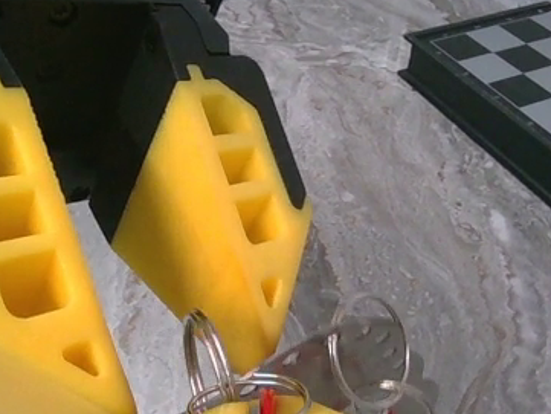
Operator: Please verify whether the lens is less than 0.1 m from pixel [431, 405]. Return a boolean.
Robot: false
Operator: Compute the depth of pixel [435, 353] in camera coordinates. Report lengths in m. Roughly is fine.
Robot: 0.37 m
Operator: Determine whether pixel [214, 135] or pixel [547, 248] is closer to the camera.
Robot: pixel [214, 135]
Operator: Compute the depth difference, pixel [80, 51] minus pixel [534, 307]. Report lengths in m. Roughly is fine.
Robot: -0.26 m
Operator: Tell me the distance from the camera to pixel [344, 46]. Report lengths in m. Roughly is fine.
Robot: 0.64 m
